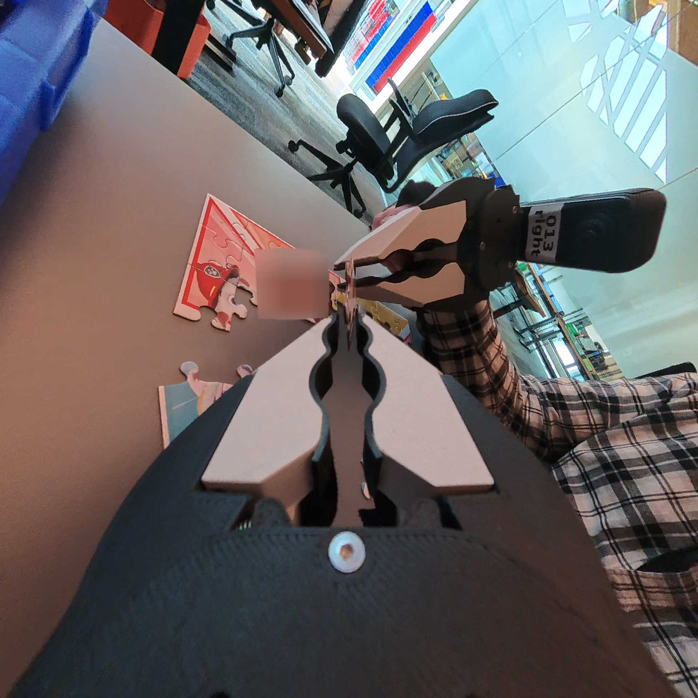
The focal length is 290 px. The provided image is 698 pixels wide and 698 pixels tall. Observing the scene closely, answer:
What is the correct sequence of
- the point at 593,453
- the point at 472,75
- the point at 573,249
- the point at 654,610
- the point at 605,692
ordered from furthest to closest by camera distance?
the point at 472,75, the point at 593,453, the point at 654,610, the point at 573,249, the point at 605,692

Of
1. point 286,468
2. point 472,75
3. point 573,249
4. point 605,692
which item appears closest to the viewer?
point 605,692

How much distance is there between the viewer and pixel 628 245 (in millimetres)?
163

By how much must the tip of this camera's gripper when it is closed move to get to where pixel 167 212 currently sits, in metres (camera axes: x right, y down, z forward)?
(-0.120, -0.075, 0.041)

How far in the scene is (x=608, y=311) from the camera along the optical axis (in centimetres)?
156.4

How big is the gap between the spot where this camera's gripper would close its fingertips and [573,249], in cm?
16.1

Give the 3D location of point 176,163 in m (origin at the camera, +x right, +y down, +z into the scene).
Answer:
(-0.128, -0.137, 0.216)

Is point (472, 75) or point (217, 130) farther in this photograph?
point (472, 75)

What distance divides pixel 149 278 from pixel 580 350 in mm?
5116

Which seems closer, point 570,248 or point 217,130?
point 570,248

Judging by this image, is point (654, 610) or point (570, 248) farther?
point (654, 610)

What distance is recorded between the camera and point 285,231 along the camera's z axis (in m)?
0.279

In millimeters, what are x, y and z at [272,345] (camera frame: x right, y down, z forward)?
(-54, -2, 208)

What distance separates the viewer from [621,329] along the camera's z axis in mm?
1517

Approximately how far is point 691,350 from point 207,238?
1.987 metres

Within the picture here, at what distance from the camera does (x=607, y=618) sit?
0.148ft

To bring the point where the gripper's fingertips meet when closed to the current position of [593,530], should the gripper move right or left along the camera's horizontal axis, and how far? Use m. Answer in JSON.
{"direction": "right", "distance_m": 0.257}

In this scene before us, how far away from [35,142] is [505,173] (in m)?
2.650

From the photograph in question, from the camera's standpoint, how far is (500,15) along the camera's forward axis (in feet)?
8.192

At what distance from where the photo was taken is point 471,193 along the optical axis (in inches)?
7.81

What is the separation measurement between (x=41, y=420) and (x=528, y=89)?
3.147 meters

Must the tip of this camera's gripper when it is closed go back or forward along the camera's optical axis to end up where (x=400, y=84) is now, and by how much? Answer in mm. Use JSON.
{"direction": "forward", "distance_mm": 3074}

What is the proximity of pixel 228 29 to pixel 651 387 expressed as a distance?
9.994ft

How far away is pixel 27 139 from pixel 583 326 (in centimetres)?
514.1

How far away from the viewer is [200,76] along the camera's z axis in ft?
5.119

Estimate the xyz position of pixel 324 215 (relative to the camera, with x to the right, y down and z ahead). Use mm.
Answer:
(-30, -161, 353)

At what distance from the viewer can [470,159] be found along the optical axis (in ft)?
11.336
